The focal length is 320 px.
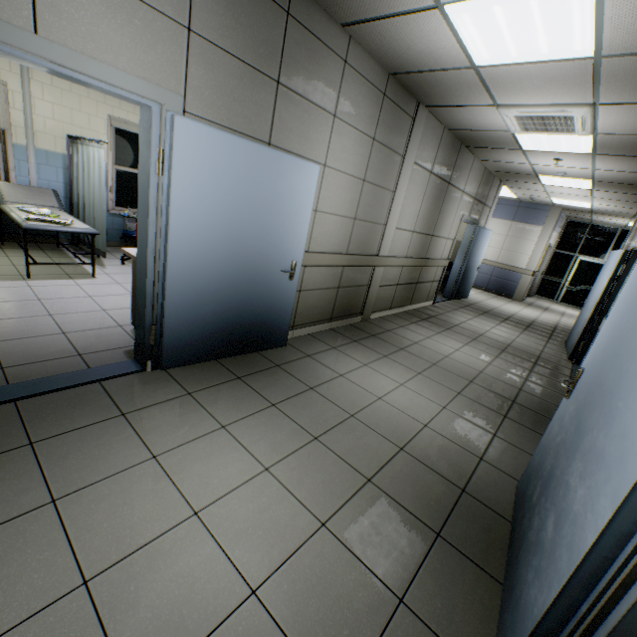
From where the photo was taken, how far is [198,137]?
234 cm

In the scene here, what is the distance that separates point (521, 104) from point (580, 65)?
104 centimetres

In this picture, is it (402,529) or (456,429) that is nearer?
(402,529)

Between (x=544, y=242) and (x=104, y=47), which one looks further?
(x=544, y=242)

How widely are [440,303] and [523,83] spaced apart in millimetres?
5527

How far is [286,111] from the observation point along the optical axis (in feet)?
9.63

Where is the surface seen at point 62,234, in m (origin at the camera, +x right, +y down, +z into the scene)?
(-4.85, -1.59, 6.03)

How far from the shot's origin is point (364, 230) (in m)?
4.59

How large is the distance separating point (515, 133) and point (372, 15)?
10.6 ft

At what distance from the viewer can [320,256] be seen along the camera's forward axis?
400cm

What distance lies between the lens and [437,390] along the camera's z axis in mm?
3660

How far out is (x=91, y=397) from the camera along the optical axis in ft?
7.82

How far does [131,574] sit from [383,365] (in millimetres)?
3105

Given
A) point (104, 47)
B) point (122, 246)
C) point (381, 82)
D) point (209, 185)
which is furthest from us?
point (122, 246)

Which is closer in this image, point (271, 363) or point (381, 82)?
point (271, 363)

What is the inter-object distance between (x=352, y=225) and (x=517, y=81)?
224cm

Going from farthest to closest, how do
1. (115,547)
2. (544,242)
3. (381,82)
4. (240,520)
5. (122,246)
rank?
(544,242) > (122,246) > (381,82) > (240,520) > (115,547)

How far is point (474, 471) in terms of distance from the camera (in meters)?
2.51

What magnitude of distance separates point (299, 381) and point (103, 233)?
418 cm

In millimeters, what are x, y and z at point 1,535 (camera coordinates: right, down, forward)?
(-1433, 983, 1439)

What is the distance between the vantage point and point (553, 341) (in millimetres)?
6973

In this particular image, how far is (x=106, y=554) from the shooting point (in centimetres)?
146

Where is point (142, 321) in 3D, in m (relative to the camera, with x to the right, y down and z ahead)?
(-1.49, 0.03, 2.70)
